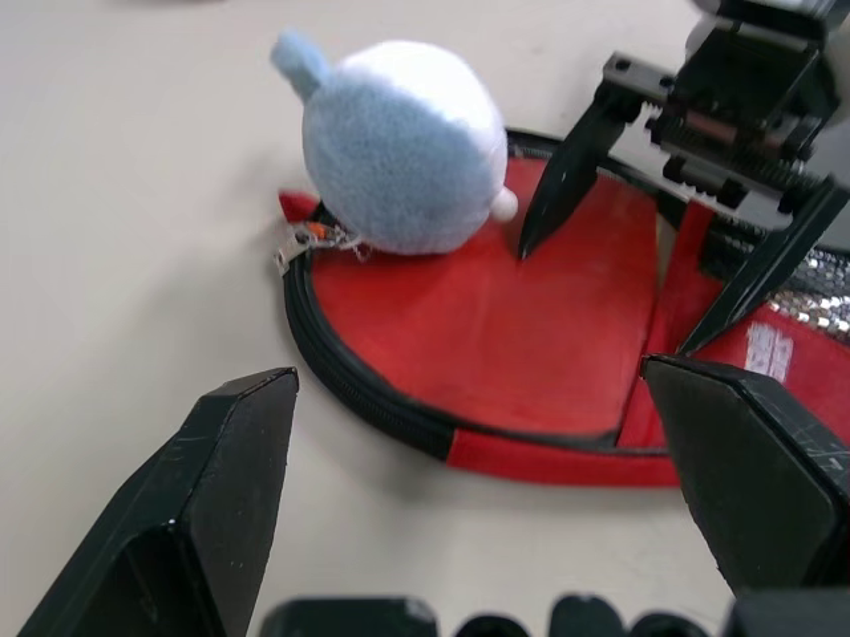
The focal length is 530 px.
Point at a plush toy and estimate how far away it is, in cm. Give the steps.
Pixel: (405, 140)
Opposite edges: (373, 46), (438, 252)
Span in the image = √((438 - 373)² + (252 - 46)²) = 216 px
Real span ≈ 7.6 cm
Distance from the camera = focal length · real span / span in the image = 530 · 7.6 / 216 = 18.6 cm
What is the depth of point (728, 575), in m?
0.076
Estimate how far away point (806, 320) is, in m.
0.188
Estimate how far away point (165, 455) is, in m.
0.066
